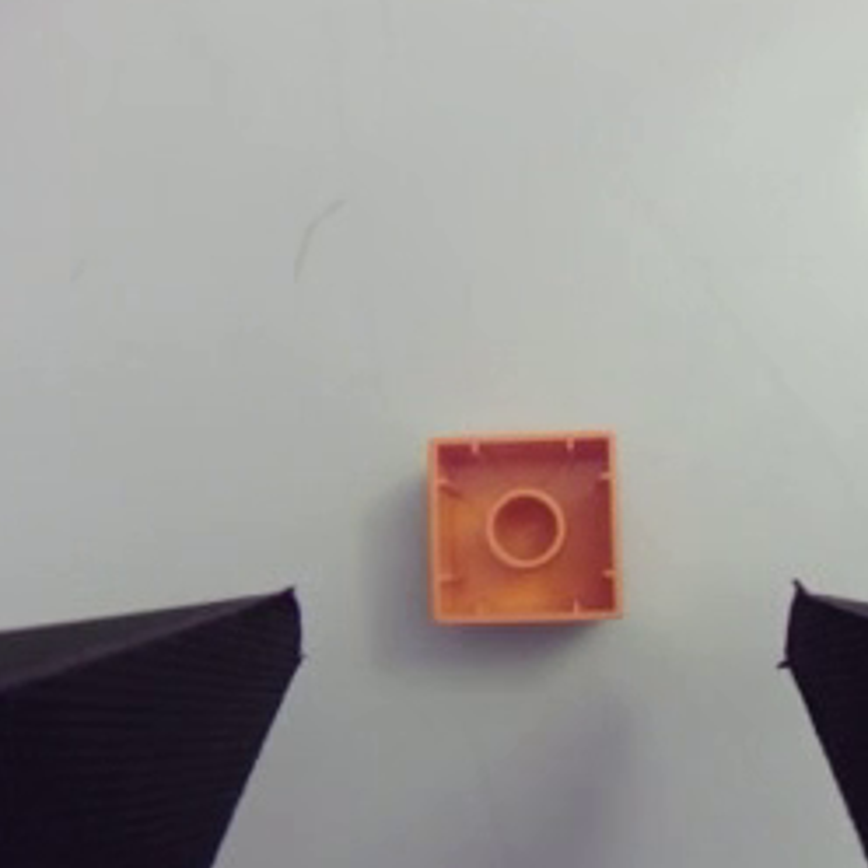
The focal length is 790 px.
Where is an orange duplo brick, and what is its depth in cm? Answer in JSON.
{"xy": [519, 523], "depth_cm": 13.3}
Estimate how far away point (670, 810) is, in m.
0.14
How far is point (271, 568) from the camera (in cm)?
15.2
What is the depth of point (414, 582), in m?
0.15
